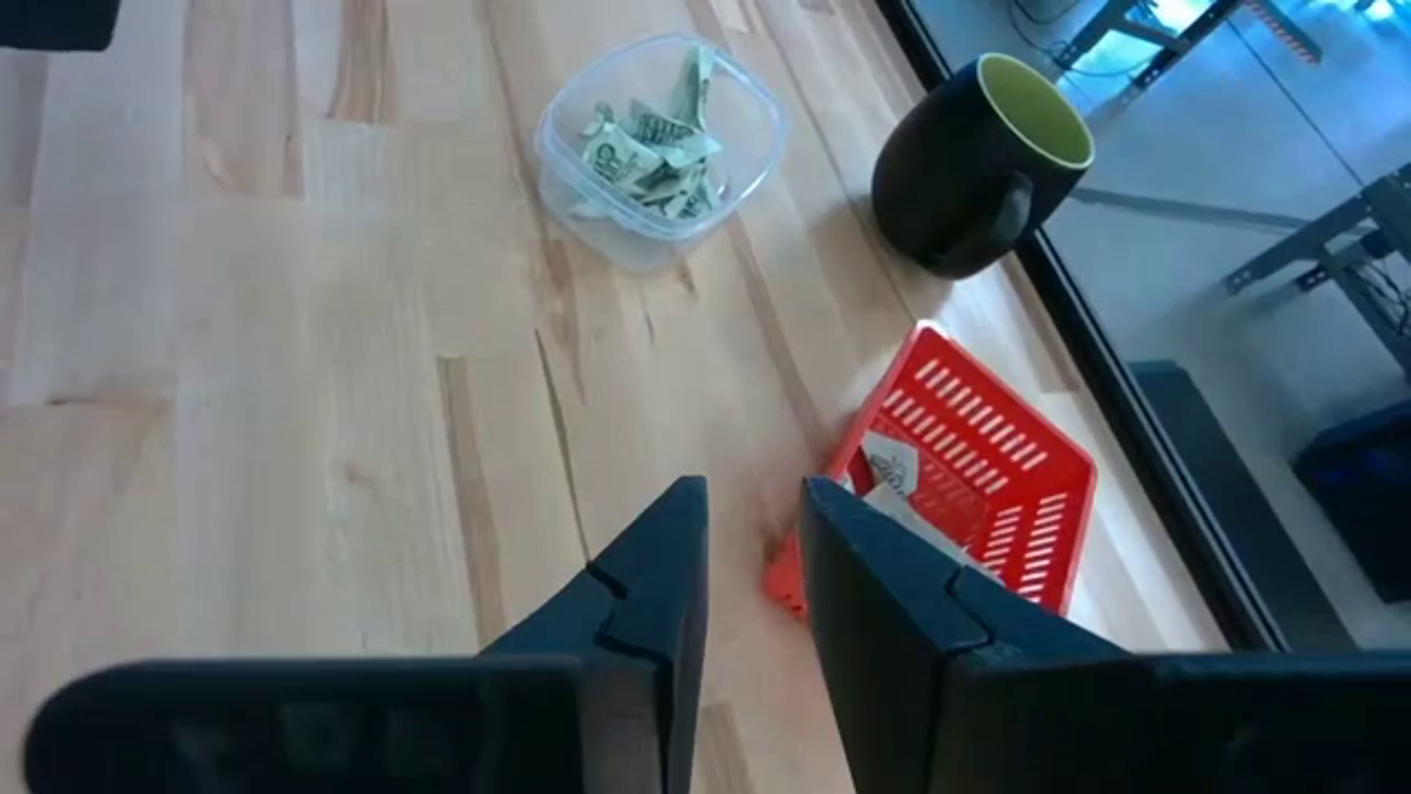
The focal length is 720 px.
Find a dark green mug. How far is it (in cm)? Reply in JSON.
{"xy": [986, 153], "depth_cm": 37.9}
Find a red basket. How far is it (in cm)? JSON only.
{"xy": [1006, 481], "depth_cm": 36.7}
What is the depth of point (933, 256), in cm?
43.2
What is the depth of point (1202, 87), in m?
3.579
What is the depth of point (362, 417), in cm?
26.8
